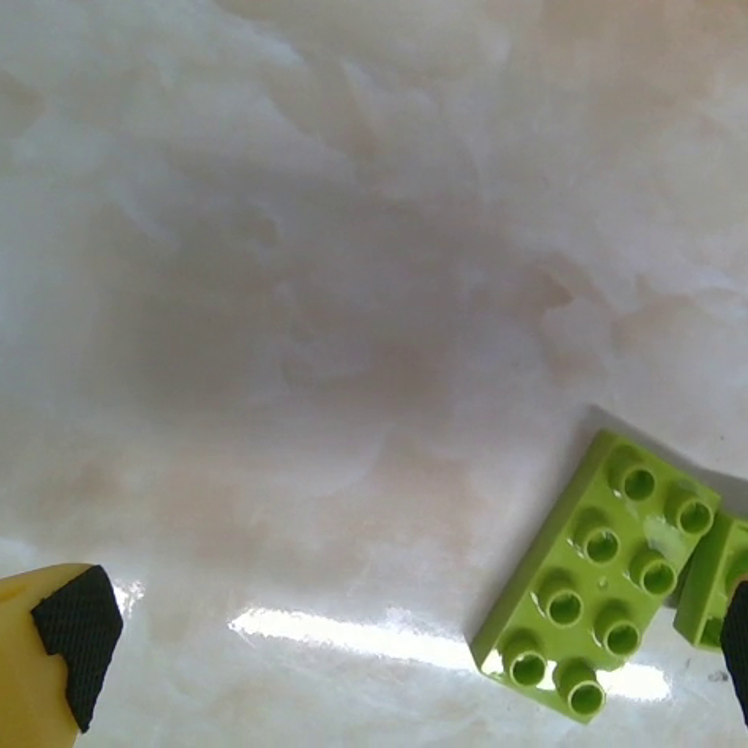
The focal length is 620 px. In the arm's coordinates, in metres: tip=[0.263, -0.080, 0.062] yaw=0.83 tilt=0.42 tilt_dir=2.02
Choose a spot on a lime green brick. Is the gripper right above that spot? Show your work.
Lime green brick: pixel (603, 562)
Spot straight below the gripper: (380, 507)
Error right in the picture ~ 0.048 m
Error up in the picture ~ -0.011 m
Picture right, in the arm's axes = (cos(yaw), sin(yaw)) = (cos(0.83), sin(0.83)) = (0.675, 0.738)
Picture up, in the arm's axes = (-sin(yaw), cos(yaw)) = (-0.738, 0.675)
Move = error right * picture right + error up * picture up = 0.048 * (0.675, 0.738) + (-0.011) * (-0.738, 0.675) = (0.041, 0.028) m
New position = tip + move = (0.263, -0.080) + (0.041, 0.028) = (0.304, -0.052) m
Length of the move = sqrt(0.041**2 + 0.028**2) = 0.050 m
Lined up (within 0.02 m)? 0.050 >= 0.02, so no
